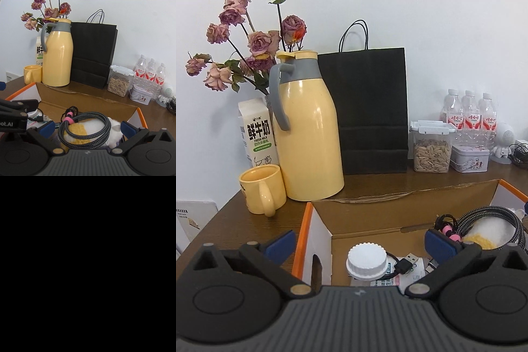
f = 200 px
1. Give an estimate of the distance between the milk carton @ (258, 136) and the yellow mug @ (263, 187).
18.1 cm.
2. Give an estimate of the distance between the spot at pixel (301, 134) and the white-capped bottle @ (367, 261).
27.5 cm.
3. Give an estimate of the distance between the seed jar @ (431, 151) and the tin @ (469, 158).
11.6 cm.
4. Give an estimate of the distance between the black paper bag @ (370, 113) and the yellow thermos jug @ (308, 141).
19.1 cm.
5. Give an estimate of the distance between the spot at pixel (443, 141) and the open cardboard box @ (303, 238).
41.6 cm.
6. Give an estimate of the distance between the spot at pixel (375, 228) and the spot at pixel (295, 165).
20.3 cm.
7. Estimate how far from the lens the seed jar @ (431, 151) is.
48.8 cm.
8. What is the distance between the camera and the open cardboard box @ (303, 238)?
20.7 cm.
